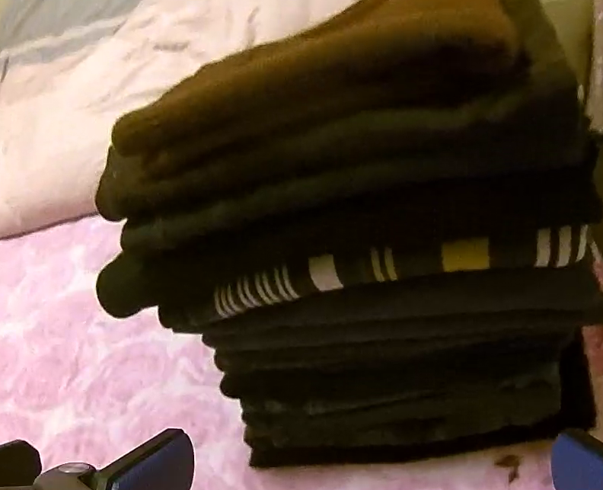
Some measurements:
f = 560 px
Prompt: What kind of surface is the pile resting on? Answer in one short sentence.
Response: It is resting on a pink and white patterned cloth, which looks like a bedspread.

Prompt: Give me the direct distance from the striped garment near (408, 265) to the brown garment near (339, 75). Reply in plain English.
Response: Approximately 13.4 cm.

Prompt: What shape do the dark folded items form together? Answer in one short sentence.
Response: They form a tall, roughly rectangular stack that leans a little and has rounded folded edges.

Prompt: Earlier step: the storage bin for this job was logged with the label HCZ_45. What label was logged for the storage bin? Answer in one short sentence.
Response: The storage bin was logged with the label HCZ_45.

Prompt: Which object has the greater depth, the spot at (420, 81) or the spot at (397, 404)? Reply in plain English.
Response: It would be the spot at (397, 404).

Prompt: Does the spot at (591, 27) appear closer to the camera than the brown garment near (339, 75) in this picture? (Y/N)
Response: N.

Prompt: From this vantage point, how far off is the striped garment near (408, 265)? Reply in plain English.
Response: About 36.5 cm.

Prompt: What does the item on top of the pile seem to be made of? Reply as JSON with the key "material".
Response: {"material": "fabric"}

